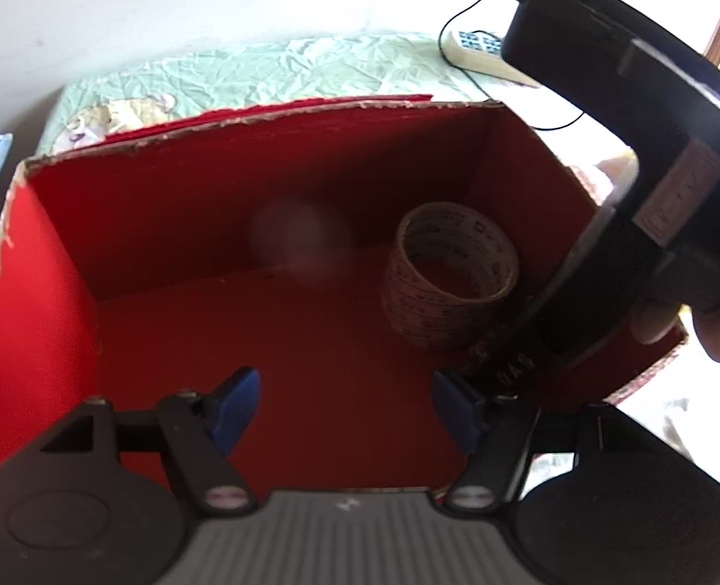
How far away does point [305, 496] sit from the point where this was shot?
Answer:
about 6.2 centimetres
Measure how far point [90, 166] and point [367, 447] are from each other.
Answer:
about 21.1 centimetres
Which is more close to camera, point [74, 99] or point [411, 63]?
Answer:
point [74, 99]
